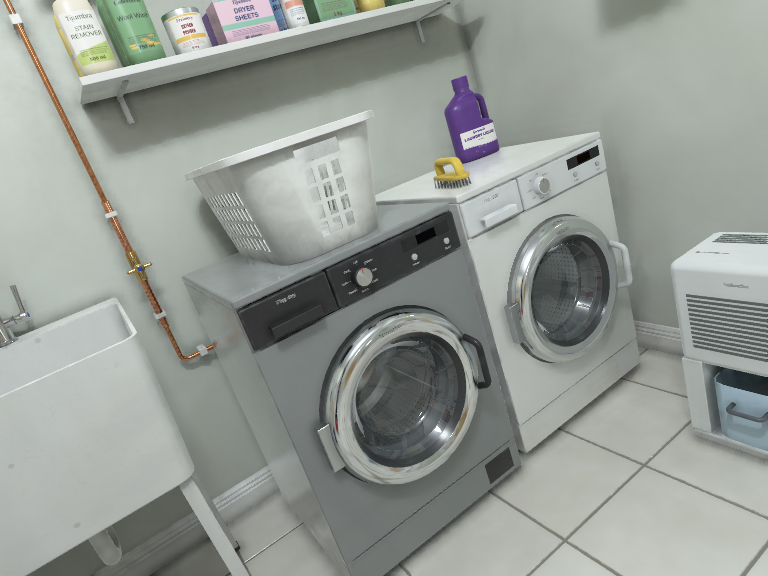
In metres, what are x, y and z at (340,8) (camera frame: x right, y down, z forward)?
(-0.130, -0.838, 1.567)

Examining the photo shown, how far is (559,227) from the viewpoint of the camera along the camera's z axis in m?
1.515

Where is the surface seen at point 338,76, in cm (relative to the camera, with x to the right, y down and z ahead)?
(-15.9, -73.7, 182.0)

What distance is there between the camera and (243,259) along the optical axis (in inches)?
58.53

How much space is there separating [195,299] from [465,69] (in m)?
1.389

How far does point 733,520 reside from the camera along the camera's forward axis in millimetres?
1215

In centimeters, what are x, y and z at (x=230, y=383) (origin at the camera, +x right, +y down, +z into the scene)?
(-49.1, 30.5, 167.0)

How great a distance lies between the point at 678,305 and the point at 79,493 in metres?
1.440

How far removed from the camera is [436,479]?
55.66 inches

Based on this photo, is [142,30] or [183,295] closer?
[142,30]

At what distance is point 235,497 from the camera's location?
1787mm

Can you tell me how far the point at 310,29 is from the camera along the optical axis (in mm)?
1506

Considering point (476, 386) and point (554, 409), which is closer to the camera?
point (476, 386)

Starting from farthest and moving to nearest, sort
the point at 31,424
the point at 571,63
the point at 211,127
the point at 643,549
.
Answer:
the point at 571,63, the point at 211,127, the point at 643,549, the point at 31,424

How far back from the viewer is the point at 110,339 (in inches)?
56.08

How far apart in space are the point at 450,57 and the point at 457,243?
3.457ft

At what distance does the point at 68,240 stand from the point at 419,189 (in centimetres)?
103.3

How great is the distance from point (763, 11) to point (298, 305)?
1321 millimetres

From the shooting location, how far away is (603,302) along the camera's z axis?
5.497 ft

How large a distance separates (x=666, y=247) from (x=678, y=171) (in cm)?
26.6

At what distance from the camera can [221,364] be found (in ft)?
5.654

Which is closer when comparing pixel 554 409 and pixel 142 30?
pixel 142 30

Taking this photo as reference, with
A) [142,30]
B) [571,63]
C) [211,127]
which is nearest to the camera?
[142,30]
